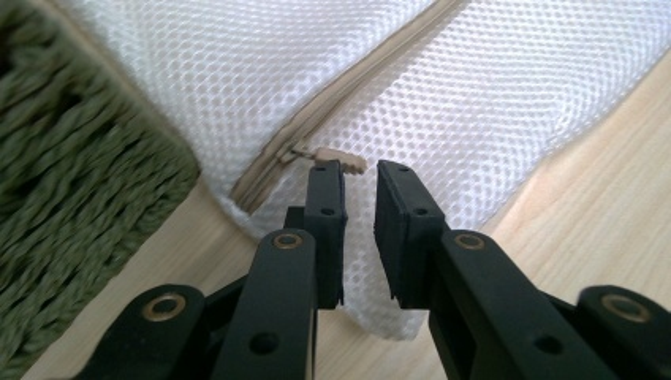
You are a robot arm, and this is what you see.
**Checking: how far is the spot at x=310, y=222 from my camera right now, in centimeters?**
7.9 centimeters, roughly.

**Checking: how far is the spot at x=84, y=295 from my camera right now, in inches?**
About 4.5 inches from the camera.

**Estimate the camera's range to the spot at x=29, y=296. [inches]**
Roughly 3.7 inches from the viewpoint.

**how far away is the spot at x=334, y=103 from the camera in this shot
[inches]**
Close to 4.6 inches.

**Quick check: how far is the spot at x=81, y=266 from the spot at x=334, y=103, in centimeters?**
Best guess: 9.5 centimeters.

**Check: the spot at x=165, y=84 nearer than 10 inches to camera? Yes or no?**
Yes.

